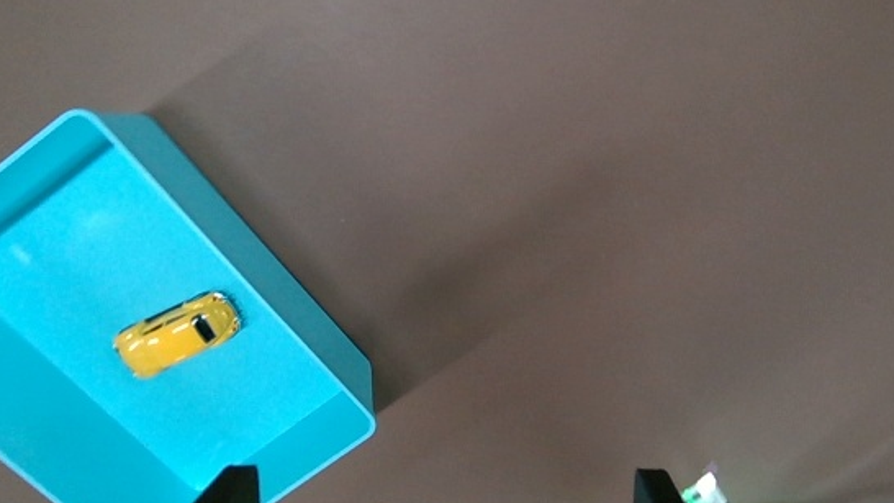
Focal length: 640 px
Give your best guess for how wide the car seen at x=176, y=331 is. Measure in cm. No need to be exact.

Approximately 5cm.

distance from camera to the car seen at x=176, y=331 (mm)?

Approximately 537mm.

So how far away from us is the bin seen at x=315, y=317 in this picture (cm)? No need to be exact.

Approximately 55cm.

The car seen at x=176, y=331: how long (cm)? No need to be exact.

Approximately 11cm.

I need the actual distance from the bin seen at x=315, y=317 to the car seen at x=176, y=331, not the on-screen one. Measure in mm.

Approximately 117mm.

